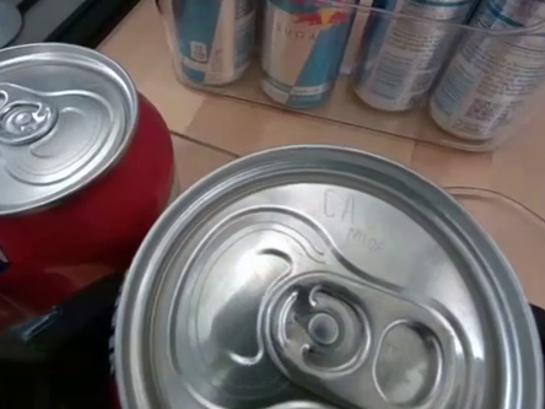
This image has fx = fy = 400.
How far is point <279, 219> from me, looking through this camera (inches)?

~3.0 inches

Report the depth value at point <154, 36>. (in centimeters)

~30.1 centimeters

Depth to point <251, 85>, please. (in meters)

~0.264 meters

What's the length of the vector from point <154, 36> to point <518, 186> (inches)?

~10.7 inches

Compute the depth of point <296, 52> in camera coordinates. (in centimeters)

~23.2 centimeters

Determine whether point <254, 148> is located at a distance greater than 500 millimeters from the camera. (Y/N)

N

